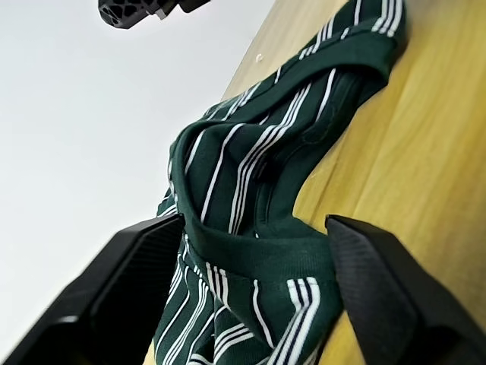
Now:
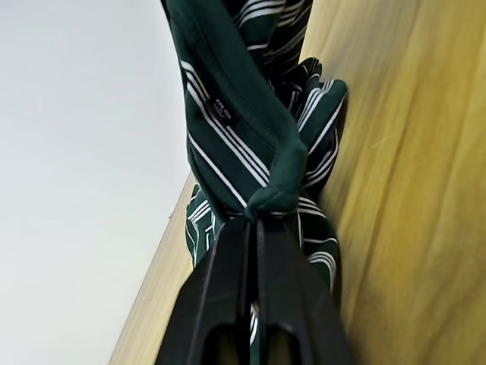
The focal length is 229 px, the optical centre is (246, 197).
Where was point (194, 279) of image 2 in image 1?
on the gripper
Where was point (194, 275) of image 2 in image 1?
on the gripper
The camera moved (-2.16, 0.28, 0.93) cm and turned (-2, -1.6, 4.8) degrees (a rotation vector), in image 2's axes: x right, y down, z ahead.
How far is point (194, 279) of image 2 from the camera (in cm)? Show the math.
In image 1: it moves with the camera, so can't triangulate
Depth by eye ≈ 6.4 cm
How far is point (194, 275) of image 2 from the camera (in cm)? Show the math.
In image 1: it moves with the camera, so can't triangulate
Depth by eye ≈ 6.5 cm
